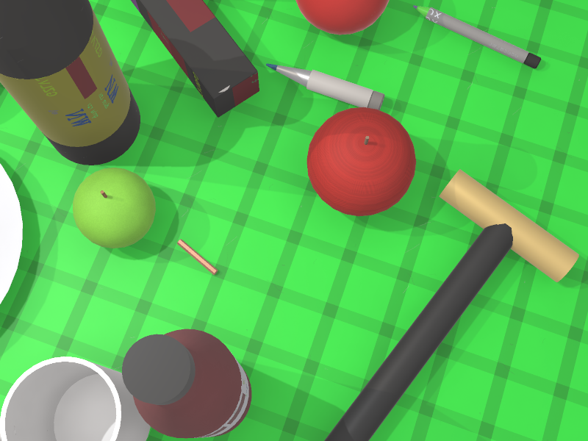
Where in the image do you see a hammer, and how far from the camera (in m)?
[453,298], 0.537 m

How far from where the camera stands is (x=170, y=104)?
607 millimetres

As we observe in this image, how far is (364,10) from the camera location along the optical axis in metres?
0.57

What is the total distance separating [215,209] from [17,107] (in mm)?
189

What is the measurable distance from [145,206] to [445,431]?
0.901 feet

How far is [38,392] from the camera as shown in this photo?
0.49 meters

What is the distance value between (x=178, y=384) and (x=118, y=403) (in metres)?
0.14

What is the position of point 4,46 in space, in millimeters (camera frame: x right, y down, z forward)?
(-163, -98, 412)

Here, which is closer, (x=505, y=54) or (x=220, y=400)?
(x=220, y=400)

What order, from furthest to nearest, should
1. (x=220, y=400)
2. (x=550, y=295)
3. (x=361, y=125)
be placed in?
(x=550, y=295), (x=361, y=125), (x=220, y=400)

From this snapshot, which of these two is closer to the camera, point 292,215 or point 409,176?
point 409,176

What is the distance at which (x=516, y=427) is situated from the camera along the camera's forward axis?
1.759 feet

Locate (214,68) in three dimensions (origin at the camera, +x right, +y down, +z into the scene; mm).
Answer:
(-63, -120, 576)

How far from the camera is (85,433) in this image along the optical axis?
1.739 ft

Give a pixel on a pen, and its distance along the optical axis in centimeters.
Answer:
(480, 36), 61.5 centimeters

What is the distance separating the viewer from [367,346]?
1.812 ft

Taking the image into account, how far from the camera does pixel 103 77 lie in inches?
19.49

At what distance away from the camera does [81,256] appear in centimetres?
57.1

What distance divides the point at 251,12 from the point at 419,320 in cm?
30.0
